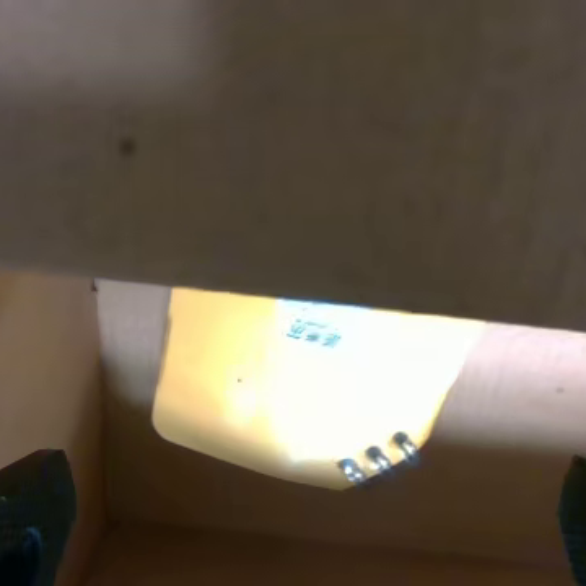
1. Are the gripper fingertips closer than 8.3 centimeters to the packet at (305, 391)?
yes
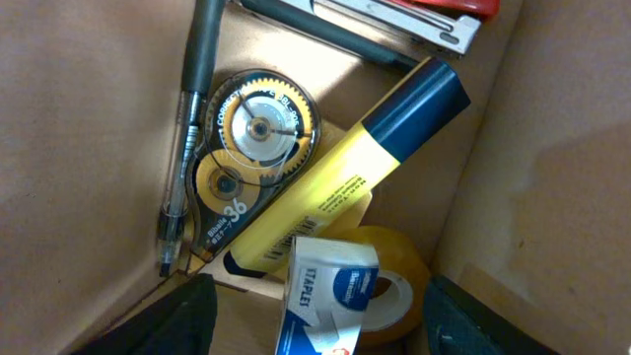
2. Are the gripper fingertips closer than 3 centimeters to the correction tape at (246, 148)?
no
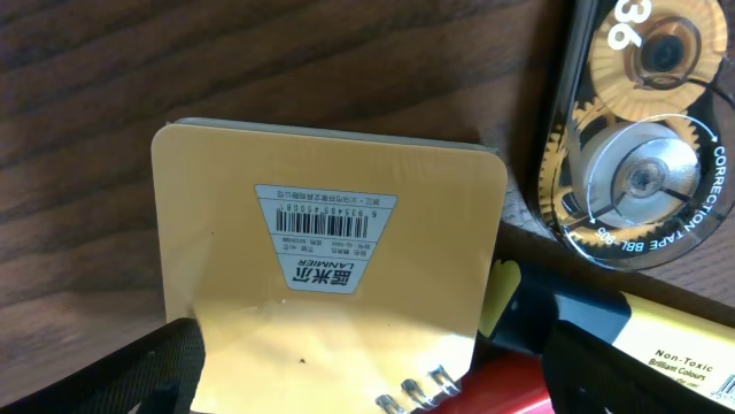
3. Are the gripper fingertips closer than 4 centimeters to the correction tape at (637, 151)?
no
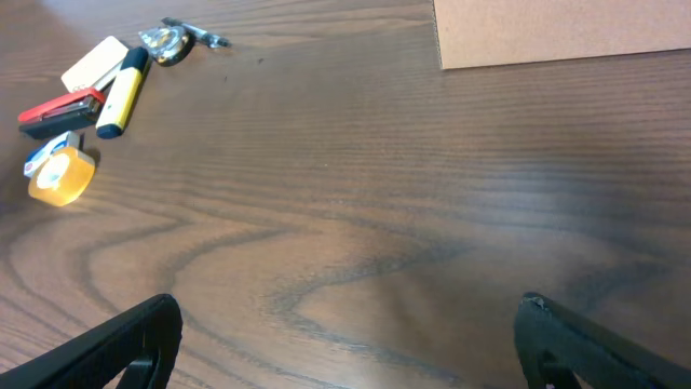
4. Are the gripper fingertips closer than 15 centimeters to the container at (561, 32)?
no
